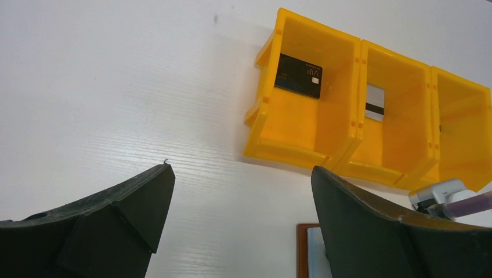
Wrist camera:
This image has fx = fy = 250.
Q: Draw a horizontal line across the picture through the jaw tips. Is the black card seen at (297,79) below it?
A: No.
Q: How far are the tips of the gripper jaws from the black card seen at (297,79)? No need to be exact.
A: The black card seen at (297,79) is 26cm away.
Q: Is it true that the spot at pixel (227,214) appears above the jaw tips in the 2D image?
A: No.
